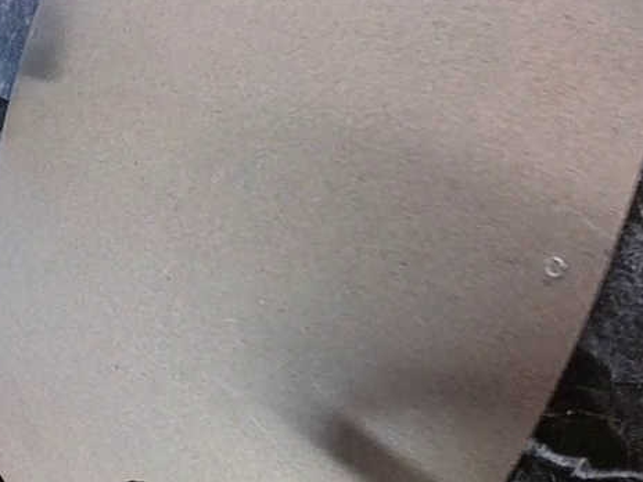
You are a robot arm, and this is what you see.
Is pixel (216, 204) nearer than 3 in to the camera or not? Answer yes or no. No
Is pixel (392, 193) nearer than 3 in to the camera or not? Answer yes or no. No
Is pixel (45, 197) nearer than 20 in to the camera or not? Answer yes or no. Yes
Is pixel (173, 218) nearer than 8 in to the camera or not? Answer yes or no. Yes
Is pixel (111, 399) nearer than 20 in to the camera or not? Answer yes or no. Yes
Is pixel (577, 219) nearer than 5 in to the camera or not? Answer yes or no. Yes
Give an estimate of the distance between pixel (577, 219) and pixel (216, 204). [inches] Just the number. 3.9
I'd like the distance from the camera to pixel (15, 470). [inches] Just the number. 9.4
